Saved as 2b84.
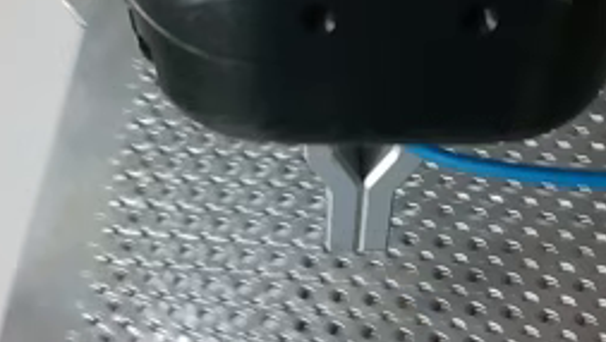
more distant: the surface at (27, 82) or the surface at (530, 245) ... The surface at (27, 82).
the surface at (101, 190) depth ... 49.7 centimetres.
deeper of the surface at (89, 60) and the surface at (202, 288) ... The surface at (89, 60).
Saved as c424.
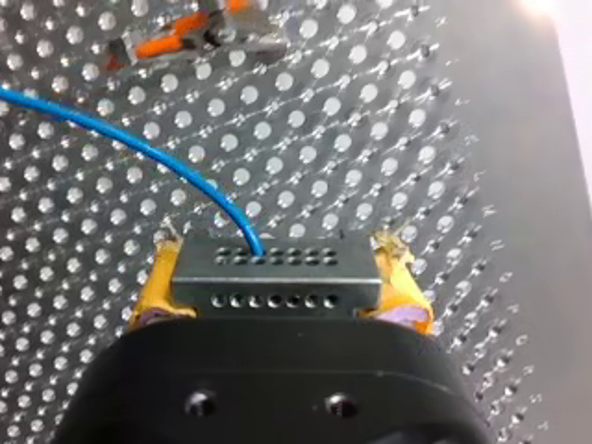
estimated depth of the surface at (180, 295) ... 11.3 centimetres.
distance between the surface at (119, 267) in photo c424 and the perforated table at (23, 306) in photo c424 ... 7.4 centimetres.
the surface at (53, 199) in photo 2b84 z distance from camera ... 50.0 centimetres.
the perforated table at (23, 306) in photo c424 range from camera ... 35.5 centimetres.
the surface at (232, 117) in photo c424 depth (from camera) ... 30.4 centimetres.
